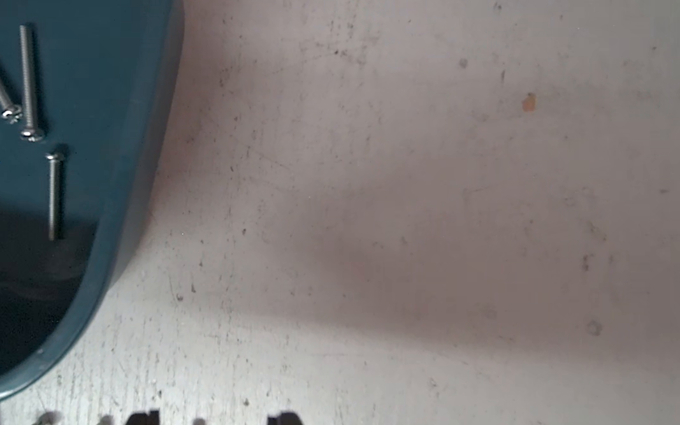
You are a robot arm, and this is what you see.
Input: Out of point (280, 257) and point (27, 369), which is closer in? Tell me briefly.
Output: Depth-wise, of point (280, 257) and point (27, 369), the nearer is point (27, 369).
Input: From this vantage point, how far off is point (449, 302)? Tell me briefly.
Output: Relative to the camera, point (449, 302) sits at a depth of 6.9 in.
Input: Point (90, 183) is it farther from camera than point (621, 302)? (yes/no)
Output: No
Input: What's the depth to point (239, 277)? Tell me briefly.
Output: The camera sees point (239, 277) at a depth of 6.4 in.
